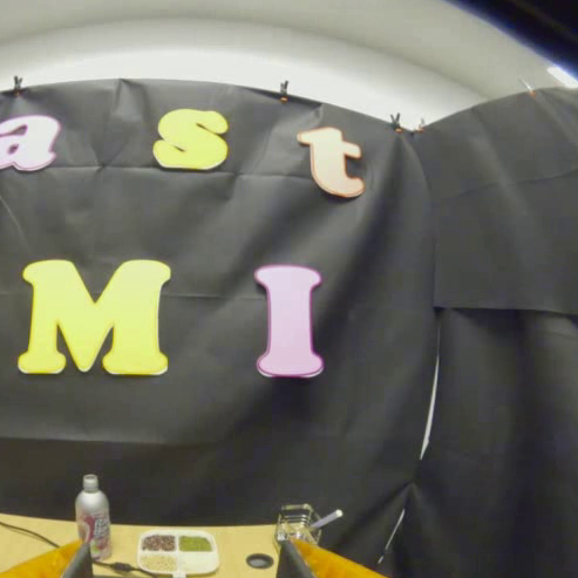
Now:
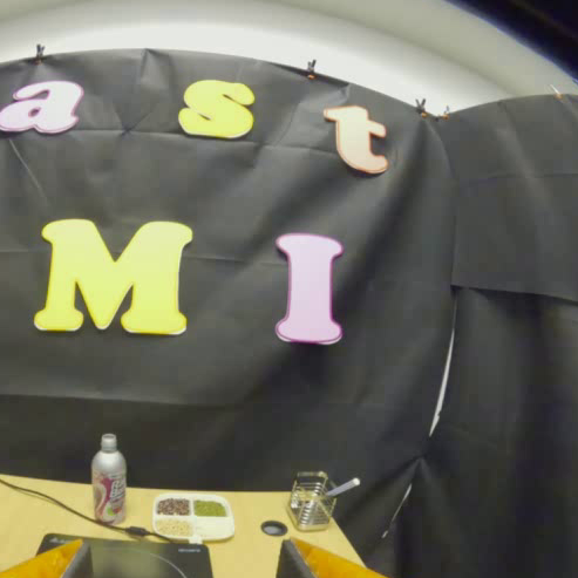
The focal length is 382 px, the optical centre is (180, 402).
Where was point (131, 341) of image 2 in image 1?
[114, 382]
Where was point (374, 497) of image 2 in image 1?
[366, 524]
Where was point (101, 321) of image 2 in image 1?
[83, 363]
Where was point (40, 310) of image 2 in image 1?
[23, 352]
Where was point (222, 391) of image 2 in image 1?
[205, 427]
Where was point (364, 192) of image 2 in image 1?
[341, 218]
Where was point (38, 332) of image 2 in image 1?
[21, 375]
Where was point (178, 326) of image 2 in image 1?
[159, 366]
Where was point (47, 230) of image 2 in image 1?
[28, 271]
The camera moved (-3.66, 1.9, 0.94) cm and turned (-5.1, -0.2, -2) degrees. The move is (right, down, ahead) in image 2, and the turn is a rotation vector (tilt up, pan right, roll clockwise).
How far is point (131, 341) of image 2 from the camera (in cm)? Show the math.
Same point in image 1: (114, 382)
Lens distortion: too large to triangulate
Depth by eye ≈ 85.9 cm
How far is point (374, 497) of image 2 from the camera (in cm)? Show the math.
Same point in image 1: (366, 524)
Lens distortion: too large to triangulate
Depth by eye ≈ 95.8 cm
